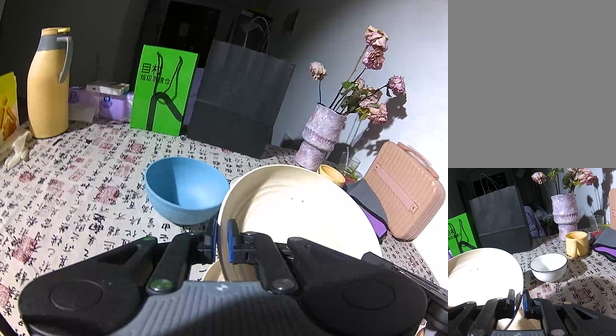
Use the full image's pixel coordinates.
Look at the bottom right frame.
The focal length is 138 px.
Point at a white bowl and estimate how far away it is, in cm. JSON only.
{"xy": [548, 267], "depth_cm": 46.2}
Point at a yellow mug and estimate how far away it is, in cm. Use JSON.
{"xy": [575, 243], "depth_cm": 46.4}
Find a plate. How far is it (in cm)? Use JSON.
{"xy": [469, 280], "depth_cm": 21.9}
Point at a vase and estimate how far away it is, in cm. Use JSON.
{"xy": [565, 214], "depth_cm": 61.1}
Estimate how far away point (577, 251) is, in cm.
49.4
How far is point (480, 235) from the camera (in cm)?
69.7
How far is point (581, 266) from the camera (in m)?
0.443
